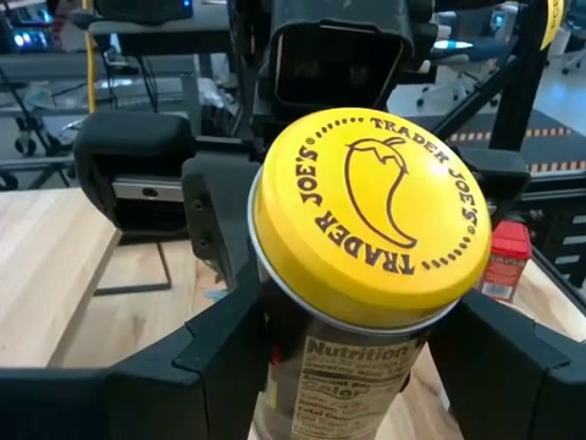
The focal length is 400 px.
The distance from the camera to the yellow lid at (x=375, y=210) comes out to 7.0 cm.
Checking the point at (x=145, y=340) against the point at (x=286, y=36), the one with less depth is the point at (x=286, y=36).
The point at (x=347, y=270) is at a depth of 6.4 cm.
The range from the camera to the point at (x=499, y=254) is 42.3 cm.
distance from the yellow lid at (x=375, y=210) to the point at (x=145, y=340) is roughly 42.7 cm
